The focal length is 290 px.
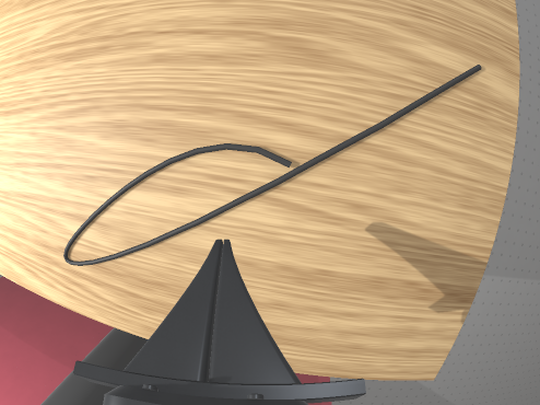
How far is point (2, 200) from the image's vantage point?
0.211 metres

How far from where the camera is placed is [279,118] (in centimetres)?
17.0

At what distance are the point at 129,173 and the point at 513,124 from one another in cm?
27.9

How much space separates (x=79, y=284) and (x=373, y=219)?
25.0cm

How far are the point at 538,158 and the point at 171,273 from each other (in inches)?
45.08

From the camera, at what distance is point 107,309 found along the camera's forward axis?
21.5 centimetres

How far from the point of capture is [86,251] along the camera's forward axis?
20.6 cm

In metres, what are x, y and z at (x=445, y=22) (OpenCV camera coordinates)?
(0.118, -0.122, 0.143)

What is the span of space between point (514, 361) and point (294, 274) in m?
1.463

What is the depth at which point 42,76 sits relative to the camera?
0.180 m

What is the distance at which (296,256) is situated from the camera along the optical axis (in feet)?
0.610

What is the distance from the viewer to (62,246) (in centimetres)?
20.9

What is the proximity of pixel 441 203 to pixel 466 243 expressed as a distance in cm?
3.9

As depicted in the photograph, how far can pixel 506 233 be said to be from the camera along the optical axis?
75.7cm

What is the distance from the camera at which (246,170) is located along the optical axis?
0.178m

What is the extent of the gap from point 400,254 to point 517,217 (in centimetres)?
95.6

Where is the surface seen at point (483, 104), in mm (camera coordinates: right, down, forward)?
(145, -68, 151)

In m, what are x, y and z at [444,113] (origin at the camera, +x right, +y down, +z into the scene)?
(0.112, -0.058, 0.157)
